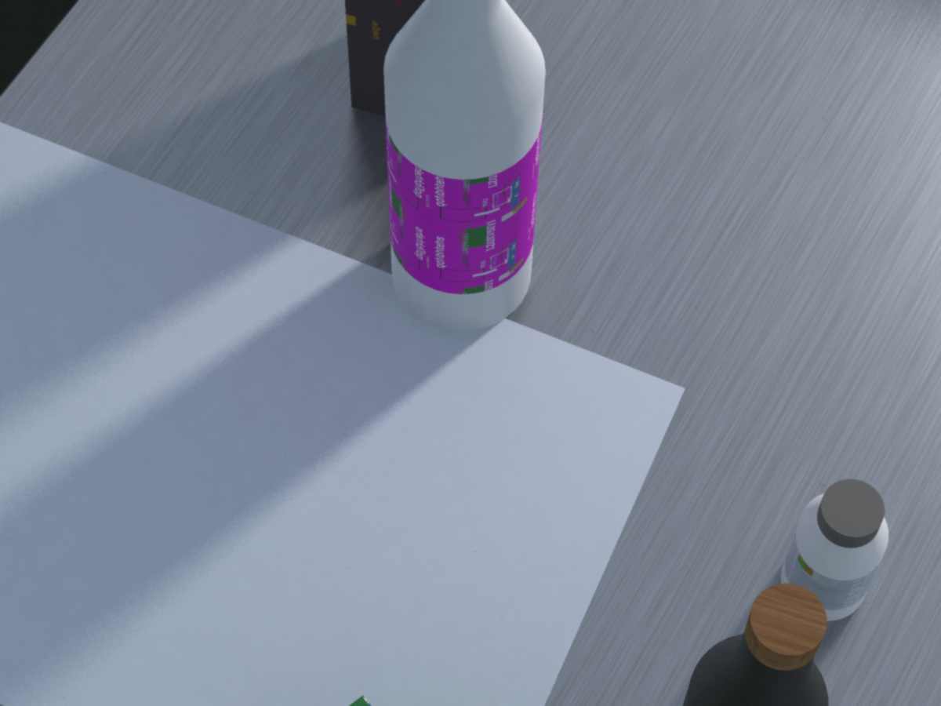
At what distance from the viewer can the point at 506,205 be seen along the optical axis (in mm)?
1083

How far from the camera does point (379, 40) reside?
118.6cm

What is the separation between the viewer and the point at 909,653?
110.0 centimetres

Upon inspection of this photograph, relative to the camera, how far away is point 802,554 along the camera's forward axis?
3.492 ft

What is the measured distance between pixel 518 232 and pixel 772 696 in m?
0.315

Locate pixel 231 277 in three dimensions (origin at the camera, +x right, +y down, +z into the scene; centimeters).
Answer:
(-13.0, -4.1, 119.7)

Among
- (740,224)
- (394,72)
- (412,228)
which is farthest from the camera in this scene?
(740,224)

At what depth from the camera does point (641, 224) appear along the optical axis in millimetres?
1217

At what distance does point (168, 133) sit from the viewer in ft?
4.074

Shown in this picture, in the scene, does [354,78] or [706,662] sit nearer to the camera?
[706,662]

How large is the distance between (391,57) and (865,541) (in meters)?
0.318

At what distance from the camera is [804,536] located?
1.058m

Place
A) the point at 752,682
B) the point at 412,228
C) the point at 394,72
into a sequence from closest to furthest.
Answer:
the point at 752,682 → the point at 394,72 → the point at 412,228

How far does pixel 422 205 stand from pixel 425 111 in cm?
7.7

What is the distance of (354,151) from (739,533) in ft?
1.011

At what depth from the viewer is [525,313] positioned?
3.903ft

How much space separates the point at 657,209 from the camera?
4.008 ft

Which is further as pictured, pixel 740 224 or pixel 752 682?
pixel 740 224

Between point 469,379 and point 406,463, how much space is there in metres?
0.059

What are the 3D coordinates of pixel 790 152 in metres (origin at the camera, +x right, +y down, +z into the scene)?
(0.180, -0.113, 1.240)

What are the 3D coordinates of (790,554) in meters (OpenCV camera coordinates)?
(0.158, 0.099, 1.088)

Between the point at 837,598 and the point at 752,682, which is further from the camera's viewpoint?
the point at 837,598

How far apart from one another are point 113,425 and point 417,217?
0.201m
